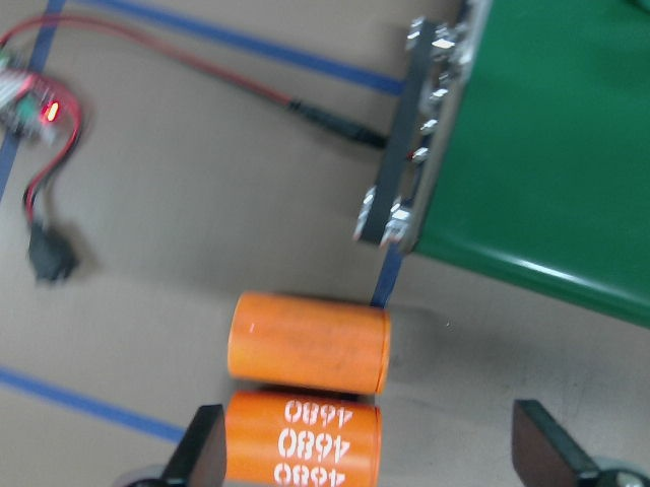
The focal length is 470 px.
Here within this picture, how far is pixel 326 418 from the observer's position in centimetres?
25.8

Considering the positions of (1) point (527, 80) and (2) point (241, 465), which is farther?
(2) point (241, 465)

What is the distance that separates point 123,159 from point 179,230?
0.179ft

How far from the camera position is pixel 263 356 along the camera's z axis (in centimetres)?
24.9

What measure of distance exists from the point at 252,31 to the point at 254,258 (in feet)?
0.44

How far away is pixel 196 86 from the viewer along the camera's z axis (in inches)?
10.94

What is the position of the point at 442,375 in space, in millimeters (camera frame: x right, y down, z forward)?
(67, 76, 274)

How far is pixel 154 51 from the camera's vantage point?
0.924ft

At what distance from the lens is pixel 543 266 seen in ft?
0.75

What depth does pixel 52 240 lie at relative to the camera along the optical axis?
280 mm

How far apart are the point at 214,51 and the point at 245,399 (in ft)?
0.67

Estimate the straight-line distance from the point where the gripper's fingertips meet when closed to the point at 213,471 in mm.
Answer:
53

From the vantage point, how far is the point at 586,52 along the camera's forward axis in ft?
0.75

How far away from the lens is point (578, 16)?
229 millimetres

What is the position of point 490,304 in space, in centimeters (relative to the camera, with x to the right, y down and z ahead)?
(9.4, 3.5, 27.4)

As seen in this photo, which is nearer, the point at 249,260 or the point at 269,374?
the point at 269,374

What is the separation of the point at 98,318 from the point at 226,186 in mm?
111

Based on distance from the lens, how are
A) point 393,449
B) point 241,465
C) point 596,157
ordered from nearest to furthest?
point 596,157 < point 241,465 < point 393,449

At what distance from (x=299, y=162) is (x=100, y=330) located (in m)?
0.16

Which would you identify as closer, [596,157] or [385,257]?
[596,157]

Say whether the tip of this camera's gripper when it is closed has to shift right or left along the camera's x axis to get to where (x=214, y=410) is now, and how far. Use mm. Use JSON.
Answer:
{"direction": "left", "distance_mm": 47}

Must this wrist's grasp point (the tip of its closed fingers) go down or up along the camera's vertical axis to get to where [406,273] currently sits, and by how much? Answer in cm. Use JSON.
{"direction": "up", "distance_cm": 4.1}

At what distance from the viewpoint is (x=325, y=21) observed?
27.7 cm

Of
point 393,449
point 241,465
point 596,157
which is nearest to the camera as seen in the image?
point 596,157

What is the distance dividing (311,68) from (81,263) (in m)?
0.18

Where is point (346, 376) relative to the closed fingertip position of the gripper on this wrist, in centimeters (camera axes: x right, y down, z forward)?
(-0.2, 1.2, 8.8)

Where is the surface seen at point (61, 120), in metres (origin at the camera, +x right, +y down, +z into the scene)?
(-0.160, -0.075, 0.282)
